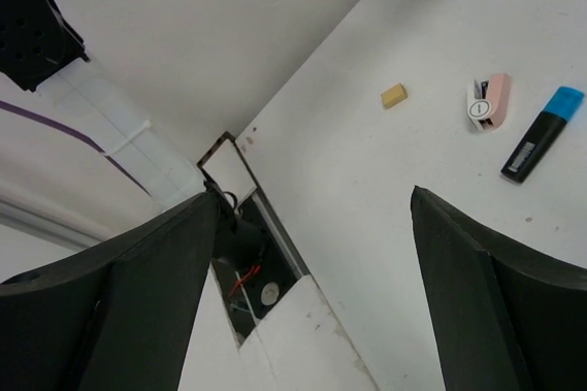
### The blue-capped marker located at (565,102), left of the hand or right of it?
right

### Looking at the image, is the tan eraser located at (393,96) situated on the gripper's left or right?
right

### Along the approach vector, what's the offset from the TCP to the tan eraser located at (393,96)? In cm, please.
32.6

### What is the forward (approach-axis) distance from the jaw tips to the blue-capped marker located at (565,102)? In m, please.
0.198

